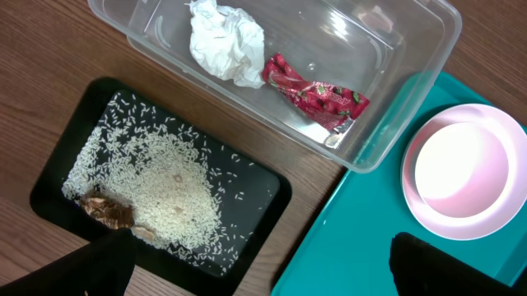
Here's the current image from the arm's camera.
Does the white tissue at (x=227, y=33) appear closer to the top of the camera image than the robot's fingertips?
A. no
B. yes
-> B
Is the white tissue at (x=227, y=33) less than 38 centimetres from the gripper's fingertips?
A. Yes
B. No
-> A
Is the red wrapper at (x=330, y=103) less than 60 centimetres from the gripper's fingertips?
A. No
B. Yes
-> B
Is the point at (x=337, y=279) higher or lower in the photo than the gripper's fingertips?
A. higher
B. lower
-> B
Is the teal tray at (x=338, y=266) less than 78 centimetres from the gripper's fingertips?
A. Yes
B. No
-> A
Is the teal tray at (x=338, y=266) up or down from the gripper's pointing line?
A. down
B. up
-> A
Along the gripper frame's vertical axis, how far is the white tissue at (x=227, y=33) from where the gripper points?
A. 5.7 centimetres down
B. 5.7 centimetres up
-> B
